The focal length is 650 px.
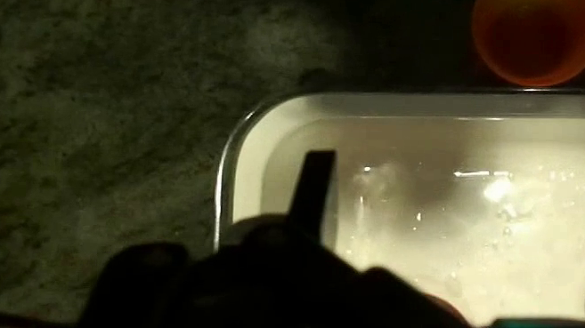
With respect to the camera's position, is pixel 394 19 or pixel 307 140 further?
pixel 307 140

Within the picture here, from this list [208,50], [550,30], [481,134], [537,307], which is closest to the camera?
[550,30]

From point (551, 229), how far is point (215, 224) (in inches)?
13.96

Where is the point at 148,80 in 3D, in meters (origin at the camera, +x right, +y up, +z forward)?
(-0.109, 0.065, 0.521)

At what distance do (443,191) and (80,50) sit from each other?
0.371 m

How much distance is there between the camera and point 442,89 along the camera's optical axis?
0.461m

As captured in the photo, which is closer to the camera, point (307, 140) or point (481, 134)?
point (307, 140)

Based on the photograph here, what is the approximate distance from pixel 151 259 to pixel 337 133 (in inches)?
17.94

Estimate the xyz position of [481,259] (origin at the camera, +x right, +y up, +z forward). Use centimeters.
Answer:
(19.6, -10.0, 67.1)

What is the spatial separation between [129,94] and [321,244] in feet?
1.388

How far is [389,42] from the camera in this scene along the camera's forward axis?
46.7 cm

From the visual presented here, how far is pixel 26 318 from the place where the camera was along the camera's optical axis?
21.94 inches

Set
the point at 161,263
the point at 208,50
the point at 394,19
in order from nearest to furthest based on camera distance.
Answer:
the point at 161,263
the point at 394,19
the point at 208,50

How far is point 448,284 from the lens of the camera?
680 mm

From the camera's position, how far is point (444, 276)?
680 millimetres

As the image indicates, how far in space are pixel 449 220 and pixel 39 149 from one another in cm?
38.8

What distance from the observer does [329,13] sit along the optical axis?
47.8cm

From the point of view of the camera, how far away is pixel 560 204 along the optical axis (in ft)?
2.138

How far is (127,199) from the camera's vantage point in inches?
20.85

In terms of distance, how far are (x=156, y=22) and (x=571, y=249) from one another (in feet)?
1.506

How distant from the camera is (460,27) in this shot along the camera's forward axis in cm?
45.2

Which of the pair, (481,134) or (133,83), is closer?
(133,83)

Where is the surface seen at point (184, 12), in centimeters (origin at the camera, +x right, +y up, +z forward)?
(-8.2, 11.7, 51.0)
